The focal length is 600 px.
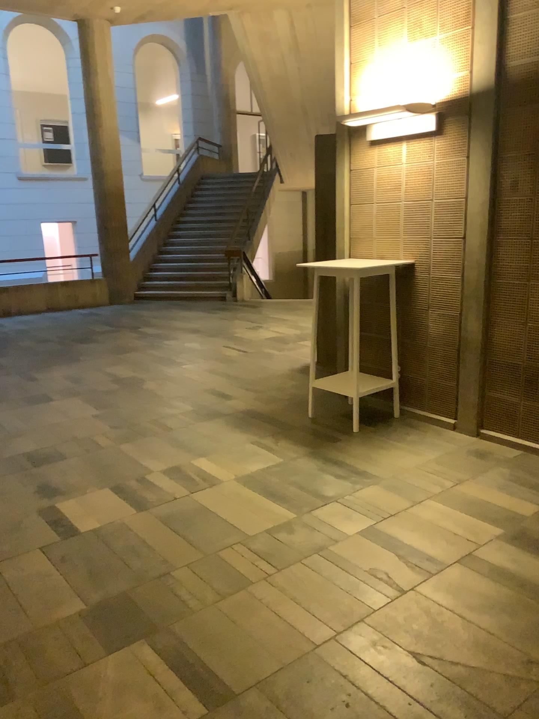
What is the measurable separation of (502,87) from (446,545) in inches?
104

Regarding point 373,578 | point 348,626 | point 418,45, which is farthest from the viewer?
point 418,45

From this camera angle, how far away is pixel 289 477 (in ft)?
11.6

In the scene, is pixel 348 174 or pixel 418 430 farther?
pixel 348 174

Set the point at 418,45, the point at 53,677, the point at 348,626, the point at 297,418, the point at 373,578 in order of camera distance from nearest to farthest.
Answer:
the point at 53,677
the point at 348,626
the point at 373,578
the point at 418,45
the point at 297,418

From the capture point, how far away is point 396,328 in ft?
14.7

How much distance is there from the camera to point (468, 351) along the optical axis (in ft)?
13.1

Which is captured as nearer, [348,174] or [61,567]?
[61,567]

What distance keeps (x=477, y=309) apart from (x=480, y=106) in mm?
1253

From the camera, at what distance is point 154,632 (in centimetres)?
223

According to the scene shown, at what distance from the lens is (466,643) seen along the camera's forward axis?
213 cm

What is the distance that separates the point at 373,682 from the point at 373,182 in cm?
345

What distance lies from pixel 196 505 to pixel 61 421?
6.03 ft

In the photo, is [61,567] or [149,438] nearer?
[61,567]

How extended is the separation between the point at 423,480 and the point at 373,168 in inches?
91.8

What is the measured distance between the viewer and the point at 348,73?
4.60 meters

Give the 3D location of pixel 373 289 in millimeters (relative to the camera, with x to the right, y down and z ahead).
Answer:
(791, -469, 4488)

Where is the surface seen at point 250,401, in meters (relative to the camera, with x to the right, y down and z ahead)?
(-0.15, 0.41, 4.93)

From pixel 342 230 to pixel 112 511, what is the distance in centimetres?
284

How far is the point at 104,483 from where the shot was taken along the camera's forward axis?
352 cm

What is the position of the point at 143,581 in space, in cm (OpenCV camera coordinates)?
(-53, 98, 254)

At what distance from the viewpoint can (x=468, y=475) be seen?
3.46 meters

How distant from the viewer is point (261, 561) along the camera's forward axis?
266 cm
